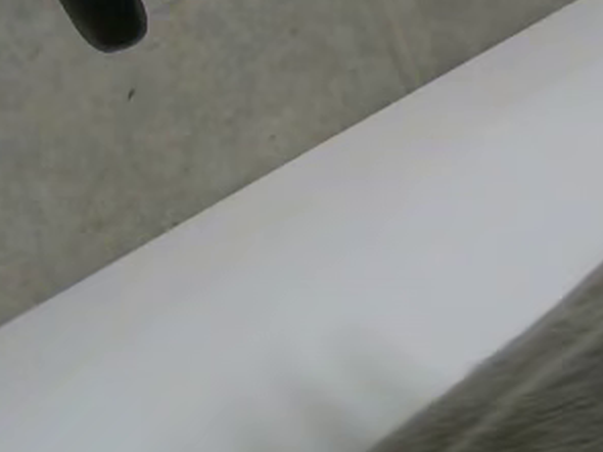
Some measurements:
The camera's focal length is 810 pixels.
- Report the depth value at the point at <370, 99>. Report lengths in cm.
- 66.1 centimeters
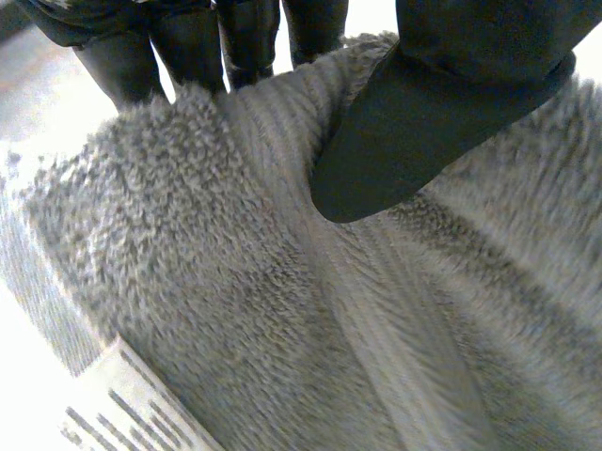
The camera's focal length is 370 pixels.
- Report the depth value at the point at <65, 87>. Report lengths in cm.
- 92.8 centimeters
